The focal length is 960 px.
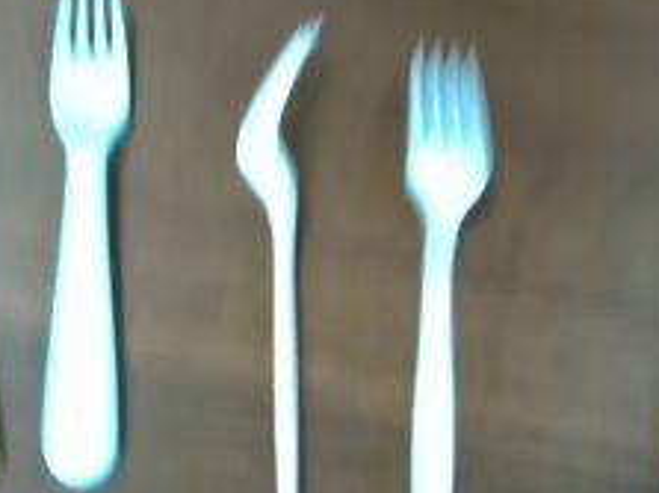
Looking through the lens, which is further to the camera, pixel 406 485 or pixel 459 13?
pixel 459 13

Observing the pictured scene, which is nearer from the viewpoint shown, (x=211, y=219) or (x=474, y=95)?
(x=211, y=219)

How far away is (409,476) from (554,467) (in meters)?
0.049

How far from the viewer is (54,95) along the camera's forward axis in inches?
12.25

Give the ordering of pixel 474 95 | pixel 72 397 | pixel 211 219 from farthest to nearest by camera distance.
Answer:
pixel 474 95
pixel 211 219
pixel 72 397

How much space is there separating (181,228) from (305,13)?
88mm

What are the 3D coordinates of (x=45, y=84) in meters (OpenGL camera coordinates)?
(-0.094, 0.054, -0.314)

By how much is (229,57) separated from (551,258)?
131mm

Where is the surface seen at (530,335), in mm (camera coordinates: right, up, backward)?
(67, -29, -328)

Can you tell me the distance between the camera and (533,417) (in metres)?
0.323

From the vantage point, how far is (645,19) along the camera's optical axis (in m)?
0.356

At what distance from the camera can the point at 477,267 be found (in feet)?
1.078

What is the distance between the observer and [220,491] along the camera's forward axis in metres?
0.302

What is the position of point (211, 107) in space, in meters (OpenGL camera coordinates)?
(-0.040, 0.047, -0.322)

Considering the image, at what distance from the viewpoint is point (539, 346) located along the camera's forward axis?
32.8cm

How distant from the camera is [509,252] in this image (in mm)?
332

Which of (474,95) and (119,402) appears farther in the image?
(474,95)

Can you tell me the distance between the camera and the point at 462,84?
0.336 m

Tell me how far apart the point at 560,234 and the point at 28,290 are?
179 mm

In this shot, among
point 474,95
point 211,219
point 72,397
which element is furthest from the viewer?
point 474,95

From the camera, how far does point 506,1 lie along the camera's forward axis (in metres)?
0.348

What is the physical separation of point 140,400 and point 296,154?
0.095 meters

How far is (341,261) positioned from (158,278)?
6.1 centimetres
